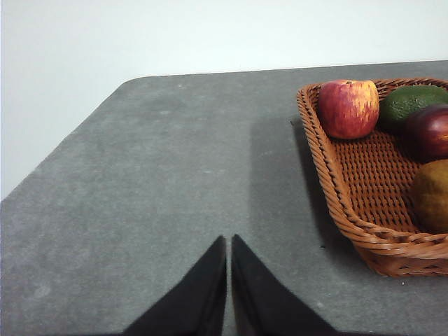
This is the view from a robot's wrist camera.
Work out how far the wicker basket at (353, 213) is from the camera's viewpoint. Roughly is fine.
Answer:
0.21 meters
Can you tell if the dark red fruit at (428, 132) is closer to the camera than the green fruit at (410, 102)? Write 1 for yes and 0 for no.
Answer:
1
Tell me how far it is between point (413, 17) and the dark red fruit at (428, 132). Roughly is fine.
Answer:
0.45 meters
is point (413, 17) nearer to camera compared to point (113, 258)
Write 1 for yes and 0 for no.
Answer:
0
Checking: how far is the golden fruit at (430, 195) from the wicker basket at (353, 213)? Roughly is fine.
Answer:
0.08 meters
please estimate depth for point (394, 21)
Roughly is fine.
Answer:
0.64 meters
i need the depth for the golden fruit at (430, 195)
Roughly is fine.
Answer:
0.24 meters
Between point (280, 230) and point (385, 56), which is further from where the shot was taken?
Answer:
point (385, 56)
